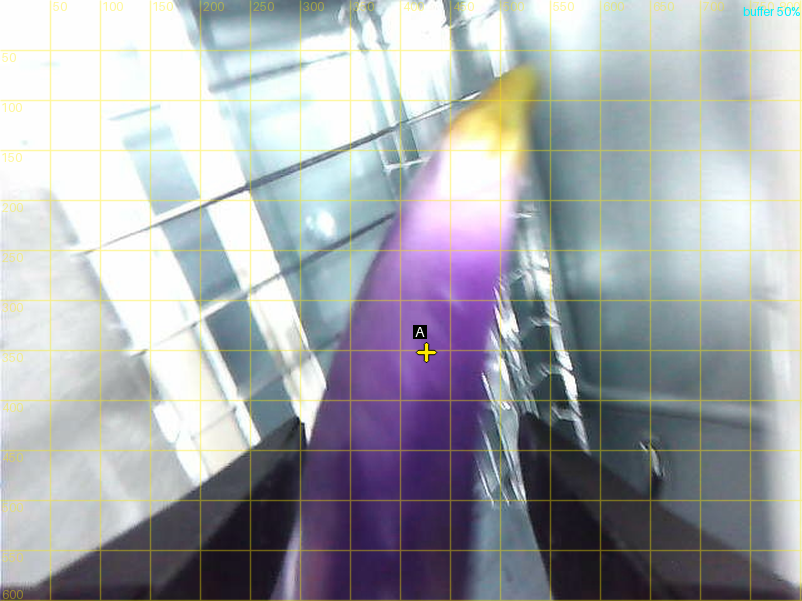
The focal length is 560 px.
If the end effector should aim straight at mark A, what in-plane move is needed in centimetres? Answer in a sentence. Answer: Adjust 0.2 cm right and 2.3 cm up.
